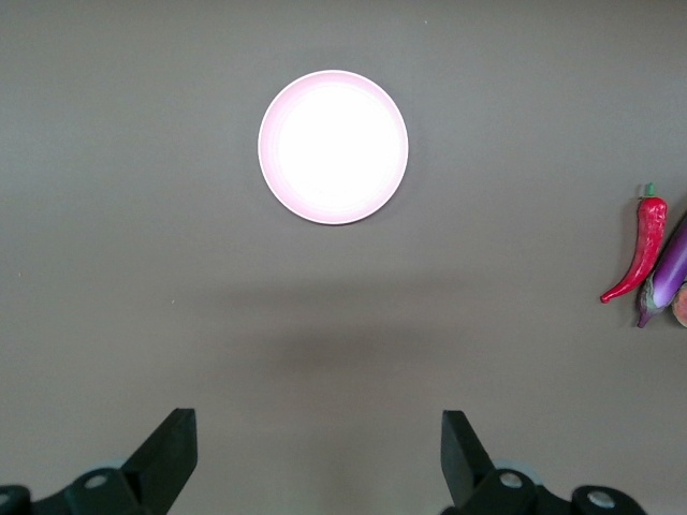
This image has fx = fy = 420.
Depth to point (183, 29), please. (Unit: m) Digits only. 0.540
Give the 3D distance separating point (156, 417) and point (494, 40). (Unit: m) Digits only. 0.725
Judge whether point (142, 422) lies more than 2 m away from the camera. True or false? false
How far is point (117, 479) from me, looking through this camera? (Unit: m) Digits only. 0.105
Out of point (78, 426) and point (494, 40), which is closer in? point (494, 40)
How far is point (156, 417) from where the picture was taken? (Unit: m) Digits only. 0.632
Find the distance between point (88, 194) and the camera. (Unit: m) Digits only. 0.576
